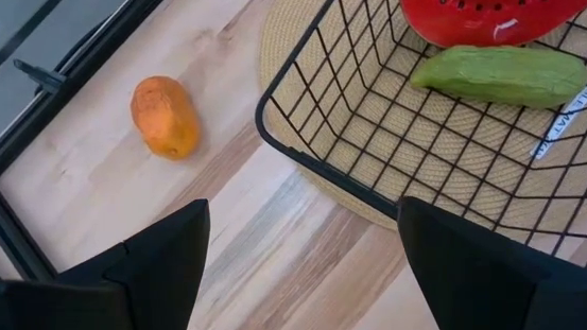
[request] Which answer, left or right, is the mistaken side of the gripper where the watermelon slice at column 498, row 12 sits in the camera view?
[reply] Left.
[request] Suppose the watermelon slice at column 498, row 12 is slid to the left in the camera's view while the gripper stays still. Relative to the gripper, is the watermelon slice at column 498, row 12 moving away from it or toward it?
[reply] Toward it.
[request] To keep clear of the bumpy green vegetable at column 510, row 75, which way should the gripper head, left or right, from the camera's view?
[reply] Left.
